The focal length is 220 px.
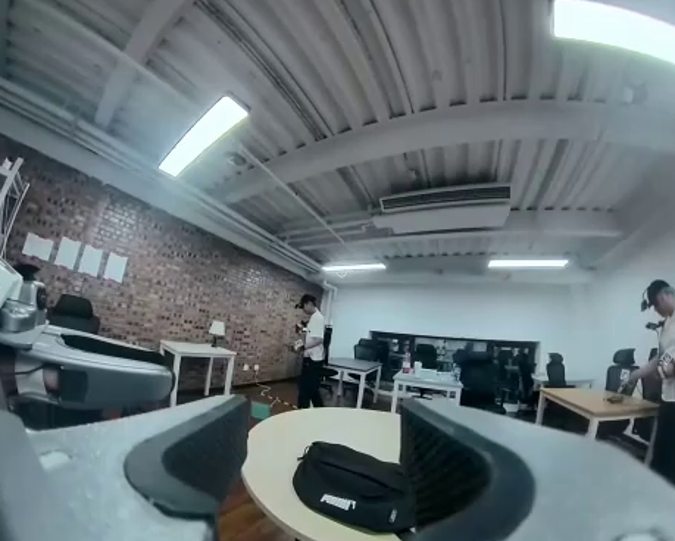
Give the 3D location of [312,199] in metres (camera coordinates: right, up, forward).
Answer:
(-0.346, 1.013, 3.062)

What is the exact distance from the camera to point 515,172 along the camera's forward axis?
1991 mm

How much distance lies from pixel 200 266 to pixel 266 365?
2198 millimetres

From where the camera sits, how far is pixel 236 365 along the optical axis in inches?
126.58

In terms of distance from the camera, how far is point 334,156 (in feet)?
6.37

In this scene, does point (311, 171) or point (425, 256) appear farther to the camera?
point (425, 256)

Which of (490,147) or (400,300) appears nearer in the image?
(490,147)

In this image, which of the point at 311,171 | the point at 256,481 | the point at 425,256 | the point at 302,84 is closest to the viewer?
the point at 256,481

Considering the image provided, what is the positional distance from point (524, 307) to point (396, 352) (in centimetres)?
282.4

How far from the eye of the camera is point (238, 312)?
11.061ft

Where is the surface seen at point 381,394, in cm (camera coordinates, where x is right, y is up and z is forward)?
(94.4, -256.4, 415.7)

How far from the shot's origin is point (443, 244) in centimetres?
400.1

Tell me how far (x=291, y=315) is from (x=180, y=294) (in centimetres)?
241.3

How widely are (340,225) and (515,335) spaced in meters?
3.97

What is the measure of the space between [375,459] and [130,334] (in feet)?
9.42

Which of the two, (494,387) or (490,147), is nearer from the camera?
(490,147)

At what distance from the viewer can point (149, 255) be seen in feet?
7.14

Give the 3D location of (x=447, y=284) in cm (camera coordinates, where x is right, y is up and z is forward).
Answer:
(234.0, -27.2, 444.9)

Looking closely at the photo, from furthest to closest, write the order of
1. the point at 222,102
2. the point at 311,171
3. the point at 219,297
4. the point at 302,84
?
the point at 219,297 → the point at 311,171 → the point at 302,84 → the point at 222,102

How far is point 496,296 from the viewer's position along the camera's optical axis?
155.72 inches

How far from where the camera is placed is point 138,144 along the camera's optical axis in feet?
6.10

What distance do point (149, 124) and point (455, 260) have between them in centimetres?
511.7

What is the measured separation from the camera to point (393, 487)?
386 millimetres
